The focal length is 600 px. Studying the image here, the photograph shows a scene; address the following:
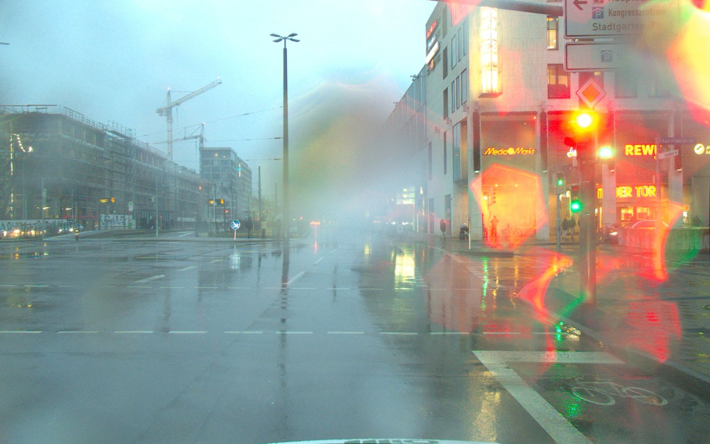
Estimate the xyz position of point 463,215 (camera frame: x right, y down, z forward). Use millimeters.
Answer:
(8761, -281, 51140)

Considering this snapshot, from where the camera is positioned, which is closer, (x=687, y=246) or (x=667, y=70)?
(x=667, y=70)

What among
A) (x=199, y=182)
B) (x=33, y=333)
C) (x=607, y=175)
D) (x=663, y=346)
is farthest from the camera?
(x=607, y=175)

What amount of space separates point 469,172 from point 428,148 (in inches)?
664

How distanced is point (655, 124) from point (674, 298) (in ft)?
141

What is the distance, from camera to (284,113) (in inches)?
1795

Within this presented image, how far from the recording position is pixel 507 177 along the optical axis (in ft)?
159

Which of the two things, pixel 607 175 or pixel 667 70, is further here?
pixel 607 175

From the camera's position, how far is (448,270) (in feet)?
185

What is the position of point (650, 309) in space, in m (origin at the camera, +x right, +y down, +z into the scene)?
(4.87, 1.47, 10.03)

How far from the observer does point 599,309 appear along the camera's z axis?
33.6 feet

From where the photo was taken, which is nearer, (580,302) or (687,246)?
(580,302)

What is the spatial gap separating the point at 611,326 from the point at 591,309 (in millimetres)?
1847

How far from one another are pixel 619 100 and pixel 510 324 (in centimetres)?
4200

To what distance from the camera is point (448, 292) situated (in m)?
52.4

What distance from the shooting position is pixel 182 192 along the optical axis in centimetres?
3832

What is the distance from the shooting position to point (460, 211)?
168ft

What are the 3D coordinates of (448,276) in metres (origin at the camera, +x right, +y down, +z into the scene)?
(8.27, 5.21, 56.31)

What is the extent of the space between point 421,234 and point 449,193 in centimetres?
577

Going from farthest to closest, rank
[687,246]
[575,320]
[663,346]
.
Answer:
1. [687,246]
2. [575,320]
3. [663,346]

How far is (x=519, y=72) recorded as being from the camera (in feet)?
35.9

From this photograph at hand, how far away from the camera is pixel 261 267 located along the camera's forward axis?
129ft

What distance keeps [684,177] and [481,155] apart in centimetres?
1553
